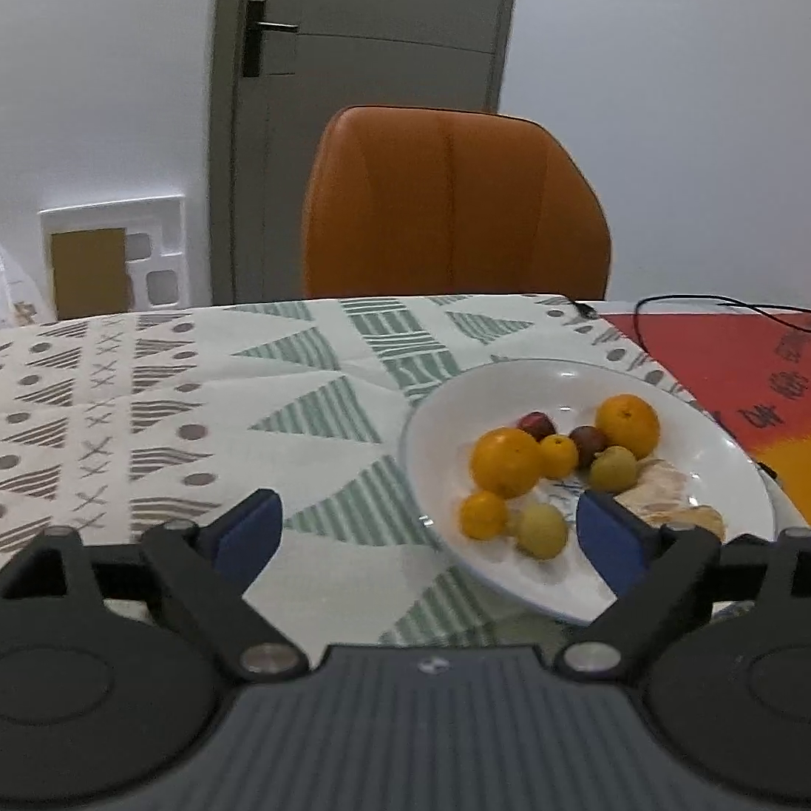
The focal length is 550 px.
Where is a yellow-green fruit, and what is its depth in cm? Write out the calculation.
Pixel: (543, 529)
Edge pixels: (520, 551), (560, 511)
Apparent size = √((560 − 520)² + (551 − 511)²) = 57 px
Actual size ≈ 2.7 cm
Depth = focal length × actual size ÷ apparent size = 550 × 2.7 ÷ 57 = 26.1 cm
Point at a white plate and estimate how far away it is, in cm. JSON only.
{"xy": [696, 457], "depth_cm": 31.0}
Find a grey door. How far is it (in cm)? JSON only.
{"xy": [364, 58], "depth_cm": 141.6}
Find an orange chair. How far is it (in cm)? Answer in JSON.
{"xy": [452, 199], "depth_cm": 76.7}
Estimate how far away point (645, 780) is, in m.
0.038
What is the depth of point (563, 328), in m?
0.488
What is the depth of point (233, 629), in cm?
6.5
